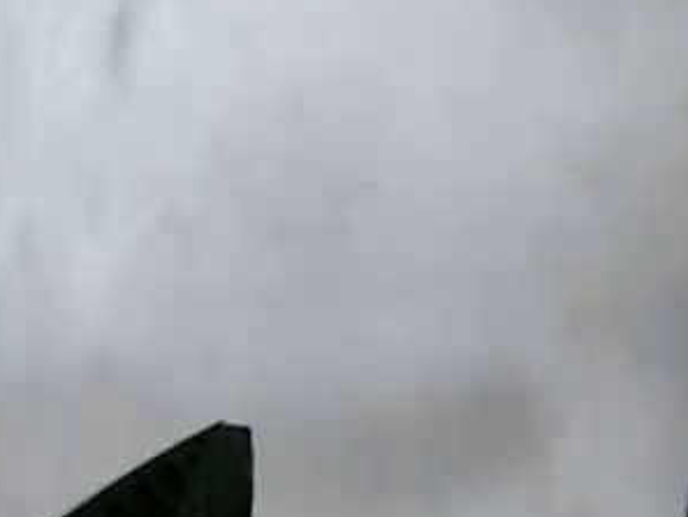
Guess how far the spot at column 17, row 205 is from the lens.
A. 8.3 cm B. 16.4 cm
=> B
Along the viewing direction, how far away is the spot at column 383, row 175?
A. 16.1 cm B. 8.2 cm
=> A
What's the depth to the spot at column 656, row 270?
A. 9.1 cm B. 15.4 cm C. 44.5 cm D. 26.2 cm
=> B
